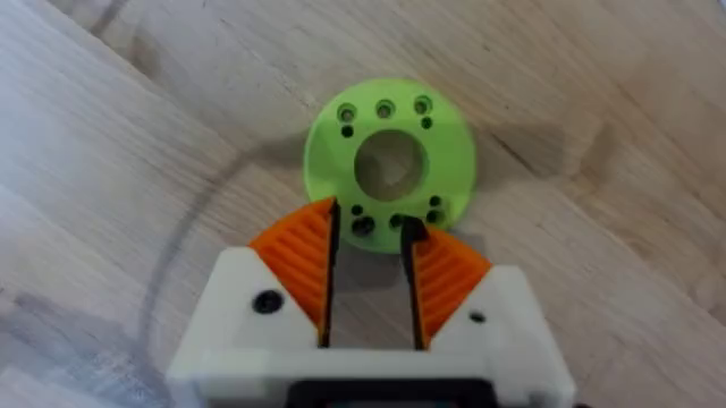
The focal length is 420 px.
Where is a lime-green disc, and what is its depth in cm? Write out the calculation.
Location: (383, 107)
Opposite edges: (313, 200), (466, 124)
Size in pixels = sqrt((466 - 313)^2 + (200 - 124)^2) = 171 px
True size ≈ 8.6 cm
Distance from the camera = focal length * true size / size in pixels = 420 * 8.6 / 171 = 21.1 cm
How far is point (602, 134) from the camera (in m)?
0.23
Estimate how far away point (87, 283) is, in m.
0.22
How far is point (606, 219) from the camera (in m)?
0.24
